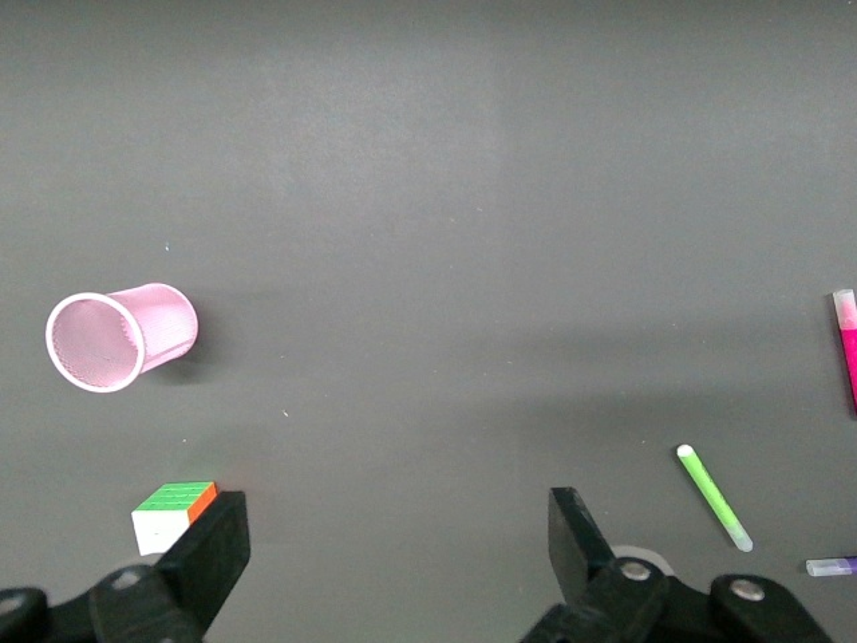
The gripper's remaining advance to be level with the pink cup seen at (118,338) is 333 millimeters.
The off-center distance of the colour cube seen at (176,513) from the gripper centerline is 247 millimeters left.
Measured sideways from the fingers, the position of the pink cup seen at (118,338) is 292 millimeters left.
Judging by the wrist camera, the tool tip reaches alignment with the pink cup seen at (118,338) by moving up.
The camera sees the colour cube seen at (176,513) at a depth of 515 millimeters.
